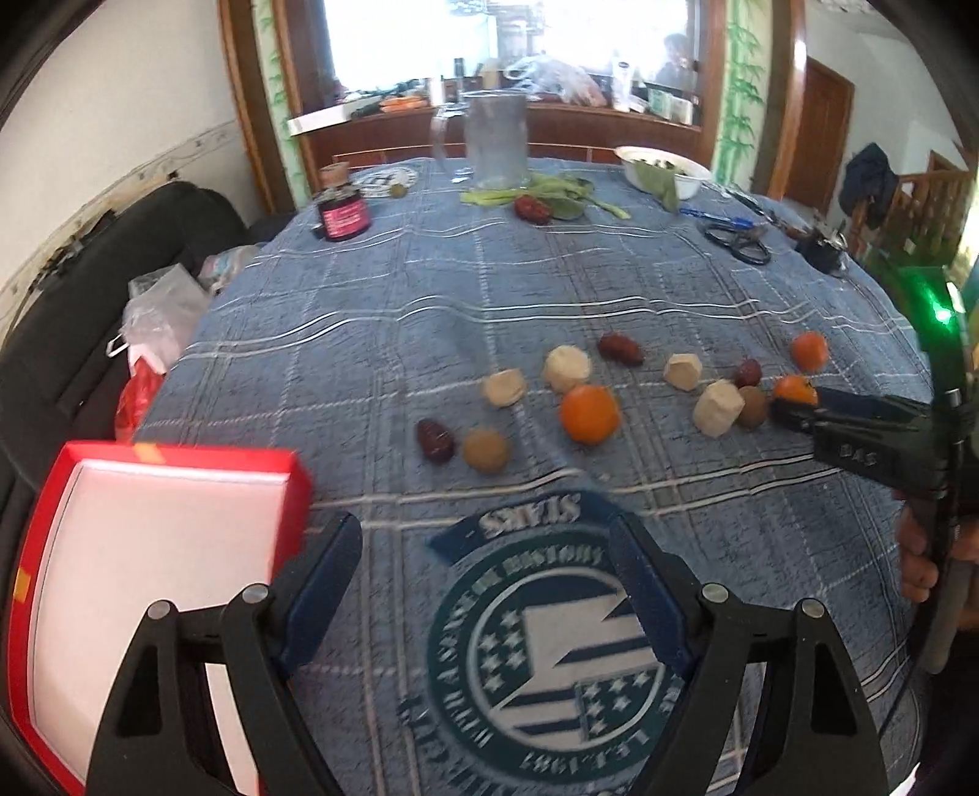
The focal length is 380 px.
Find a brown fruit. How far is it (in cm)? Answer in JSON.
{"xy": [617, 346], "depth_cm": 23.4}
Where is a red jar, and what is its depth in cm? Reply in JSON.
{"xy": [344, 217], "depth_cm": 36.6}
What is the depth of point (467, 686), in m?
0.127
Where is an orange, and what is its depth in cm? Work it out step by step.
Position in the image: (589, 410)
Endpoints: (575, 387), (604, 440)
Apparent span = sqrt((604 - 575)^2 + (440 - 387)^2) = 60 px
Real span: about 3.2 cm
Depth = focal length * real span / apparent span = 380 * 3.2 / 60 = 20.3 cm
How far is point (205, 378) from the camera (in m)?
0.248
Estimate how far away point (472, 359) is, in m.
0.244
